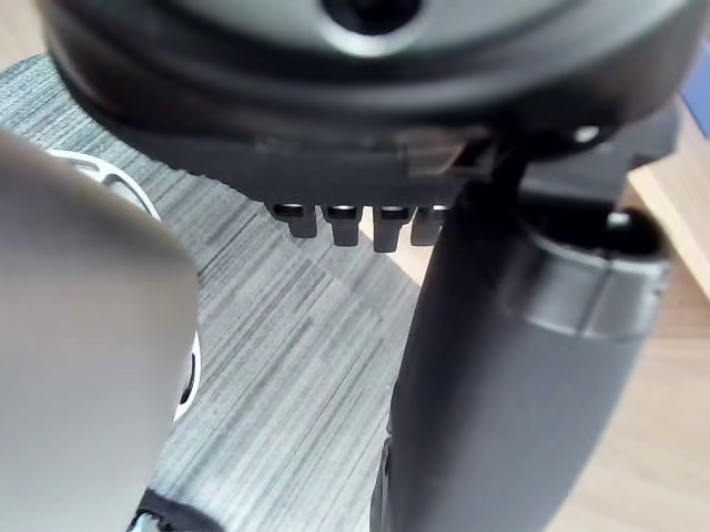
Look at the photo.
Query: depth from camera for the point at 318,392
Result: 24.9 inches
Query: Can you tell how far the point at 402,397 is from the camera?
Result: 2.8 inches
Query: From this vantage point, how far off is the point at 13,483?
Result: 3.7 inches
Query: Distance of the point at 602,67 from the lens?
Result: 1.4 inches
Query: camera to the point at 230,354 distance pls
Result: 22.5 inches
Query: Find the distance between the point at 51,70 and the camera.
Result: 19.4 inches
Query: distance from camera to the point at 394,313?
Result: 28.1 inches
